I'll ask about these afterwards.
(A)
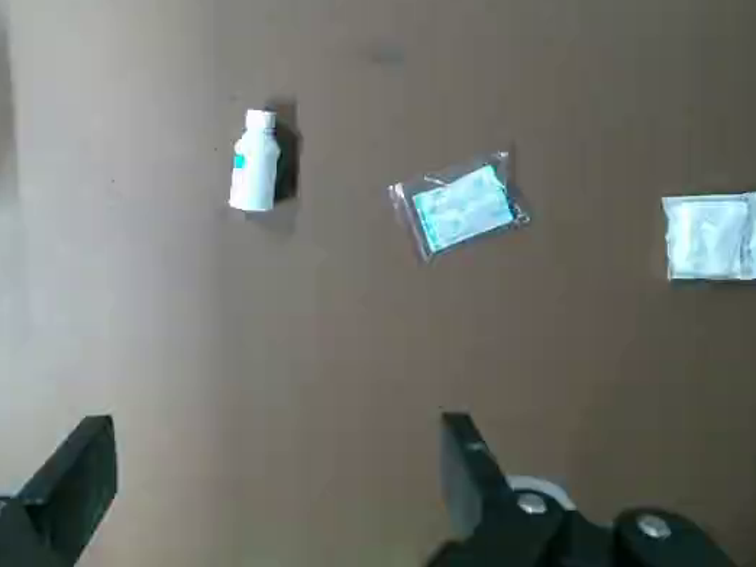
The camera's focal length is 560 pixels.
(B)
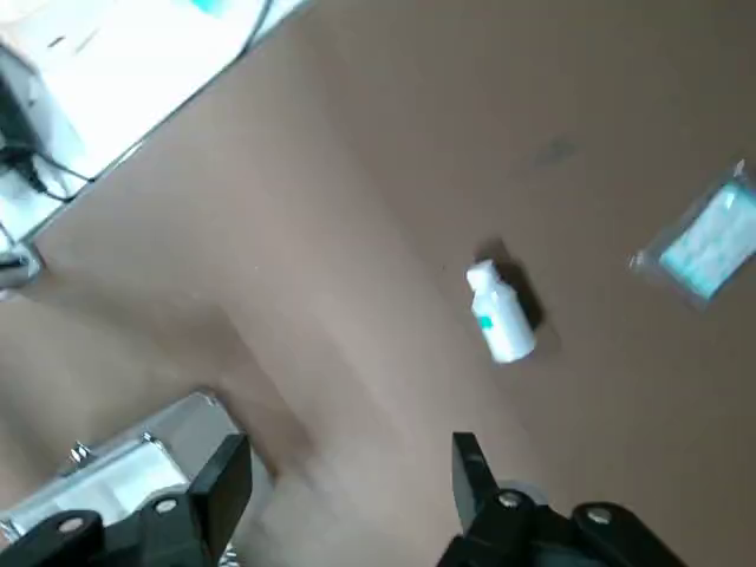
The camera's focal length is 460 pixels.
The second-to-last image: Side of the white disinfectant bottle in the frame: left.
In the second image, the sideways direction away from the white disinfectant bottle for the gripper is left.
